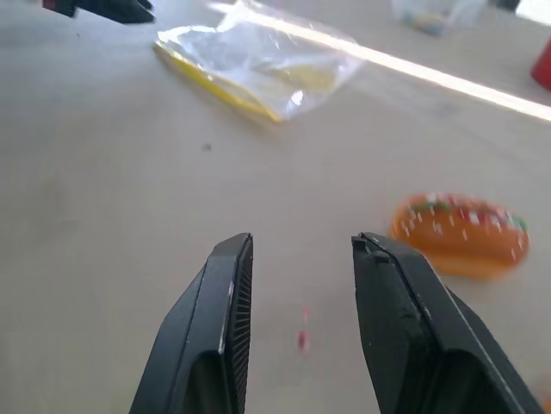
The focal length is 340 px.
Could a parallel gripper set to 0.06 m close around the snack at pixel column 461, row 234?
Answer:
Yes
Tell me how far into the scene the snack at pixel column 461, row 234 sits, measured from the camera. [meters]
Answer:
0.194 m
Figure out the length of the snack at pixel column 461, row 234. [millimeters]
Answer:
80 mm
